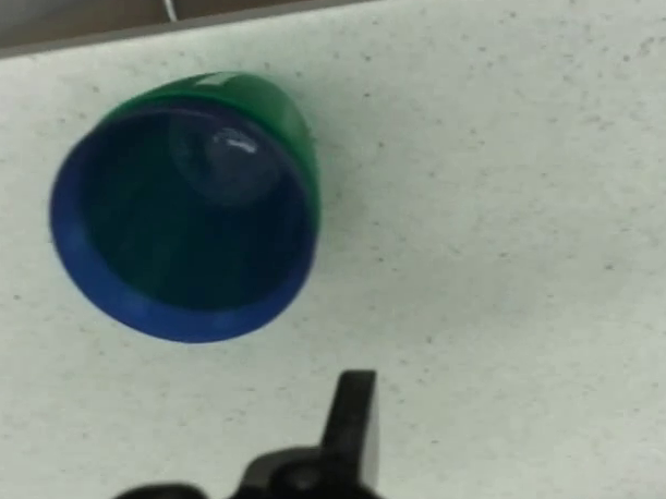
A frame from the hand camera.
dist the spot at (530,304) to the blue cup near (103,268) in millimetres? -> I'd say 186mm.
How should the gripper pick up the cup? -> Grip it gently by the rim or sides.
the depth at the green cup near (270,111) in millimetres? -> Looks like 275mm.
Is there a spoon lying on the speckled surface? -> No, there is no spoon on the surface.
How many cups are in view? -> Just one
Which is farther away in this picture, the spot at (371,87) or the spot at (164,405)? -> The spot at (164,405) is more distant.
